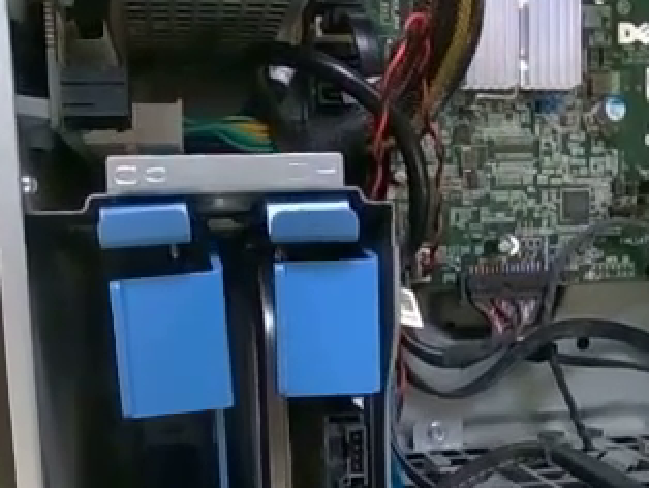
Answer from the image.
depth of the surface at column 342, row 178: 0.159 m
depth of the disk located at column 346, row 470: 0.162 m
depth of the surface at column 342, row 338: 0.157 m
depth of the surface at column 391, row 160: 0.260 m
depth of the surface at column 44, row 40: 0.165 m
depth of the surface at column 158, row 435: 0.293 m
